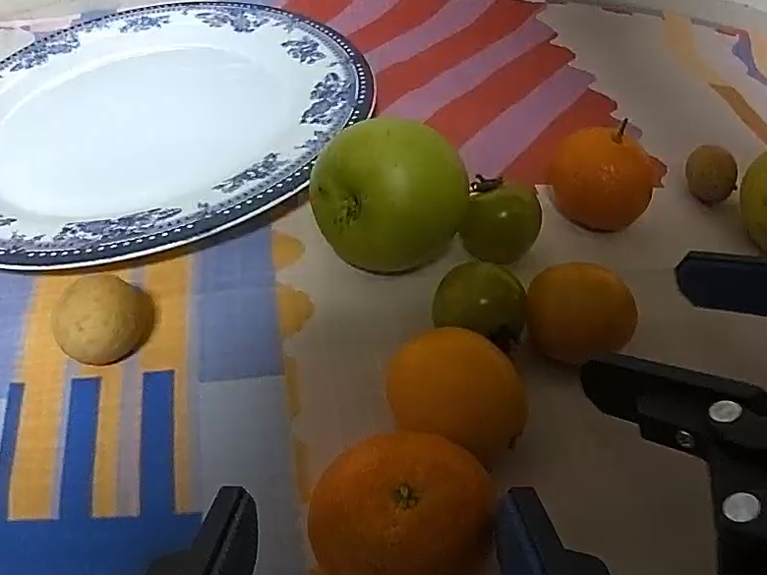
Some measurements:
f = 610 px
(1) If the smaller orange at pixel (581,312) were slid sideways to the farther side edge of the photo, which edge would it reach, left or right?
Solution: left
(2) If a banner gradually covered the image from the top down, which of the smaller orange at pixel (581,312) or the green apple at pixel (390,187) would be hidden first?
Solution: the green apple
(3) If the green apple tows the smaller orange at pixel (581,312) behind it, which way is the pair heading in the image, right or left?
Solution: left
